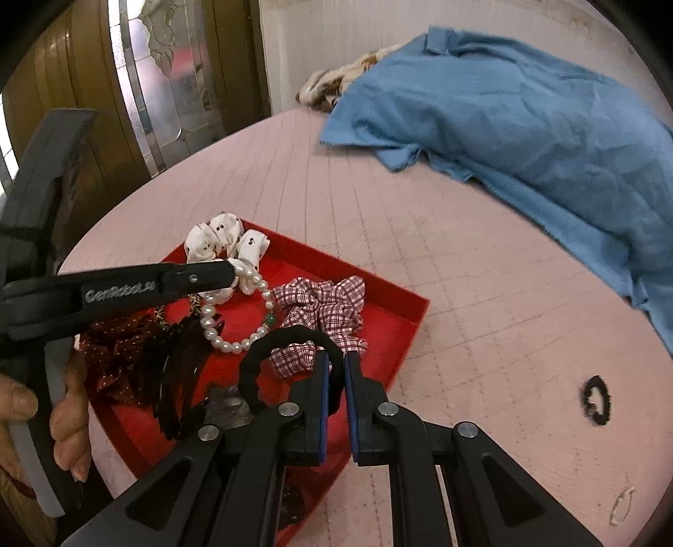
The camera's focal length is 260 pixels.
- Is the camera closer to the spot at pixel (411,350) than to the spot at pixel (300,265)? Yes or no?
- yes
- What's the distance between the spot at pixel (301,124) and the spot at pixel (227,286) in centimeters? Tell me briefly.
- Going straight from the spot at pixel (301,124) to the spot at pixel (227,286) covers 54.7cm.
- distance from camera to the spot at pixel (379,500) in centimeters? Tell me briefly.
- In camera coordinates, the spot at pixel (379,500) has a depth of 13.1cm.
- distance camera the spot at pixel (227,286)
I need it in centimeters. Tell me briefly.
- The camera is separated from the spot at pixel (227,286) by 16.5cm.
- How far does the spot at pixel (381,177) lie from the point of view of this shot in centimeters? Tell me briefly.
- The depth of the spot at pixel (381,177) is 37.6cm.
